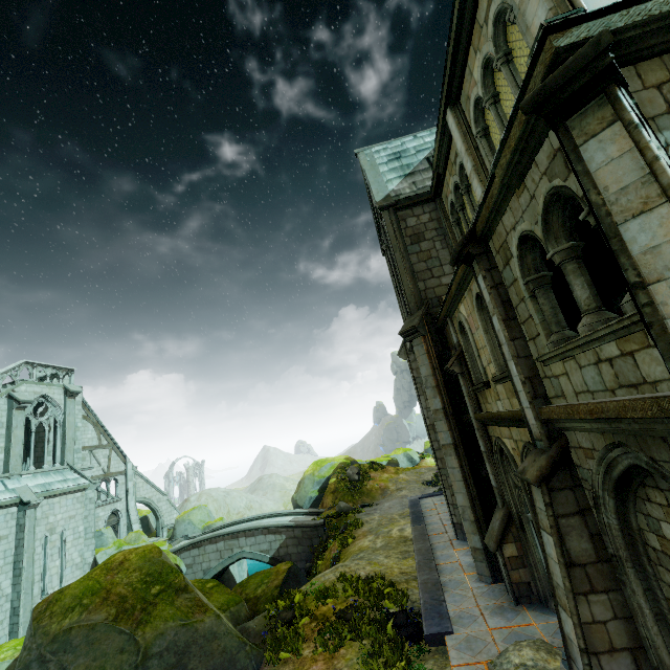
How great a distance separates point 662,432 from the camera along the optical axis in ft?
10.9

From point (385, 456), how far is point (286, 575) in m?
25.1

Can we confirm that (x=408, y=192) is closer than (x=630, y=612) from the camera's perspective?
No

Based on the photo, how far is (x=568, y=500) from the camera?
5172 mm

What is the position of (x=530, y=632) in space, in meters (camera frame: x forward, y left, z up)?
(7.79, -4.54, -6.93)

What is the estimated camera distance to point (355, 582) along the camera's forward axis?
1184cm

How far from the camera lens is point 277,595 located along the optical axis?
12234 millimetres

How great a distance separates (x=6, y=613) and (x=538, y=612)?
23.1 meters

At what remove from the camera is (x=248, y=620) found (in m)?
11.3

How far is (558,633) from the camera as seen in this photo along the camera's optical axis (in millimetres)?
7559

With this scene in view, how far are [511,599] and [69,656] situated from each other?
38.0 feet

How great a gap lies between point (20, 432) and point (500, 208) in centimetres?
2586

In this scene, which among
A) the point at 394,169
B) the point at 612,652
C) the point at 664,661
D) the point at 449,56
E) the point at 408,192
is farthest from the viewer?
the point at 394,169

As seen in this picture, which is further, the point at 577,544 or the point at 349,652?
the point at 349,652

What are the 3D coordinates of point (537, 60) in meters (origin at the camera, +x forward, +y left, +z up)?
(3.45, -2.08, 2.83)

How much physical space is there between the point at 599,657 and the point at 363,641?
6.53 m

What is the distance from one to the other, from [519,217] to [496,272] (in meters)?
1.39

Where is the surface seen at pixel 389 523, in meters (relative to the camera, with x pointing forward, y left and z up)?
(19.19, -3.15, -10.82)

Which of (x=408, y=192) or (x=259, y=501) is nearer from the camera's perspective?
(x=408, y=192)

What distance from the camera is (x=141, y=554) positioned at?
11.2 meters

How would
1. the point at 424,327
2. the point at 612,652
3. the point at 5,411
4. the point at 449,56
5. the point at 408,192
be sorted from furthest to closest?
the point at 5,411
the point at 408,192
the point at 424,327
the point at 449,56
the point at 612,652

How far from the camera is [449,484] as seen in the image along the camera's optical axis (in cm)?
1457

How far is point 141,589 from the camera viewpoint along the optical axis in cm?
995
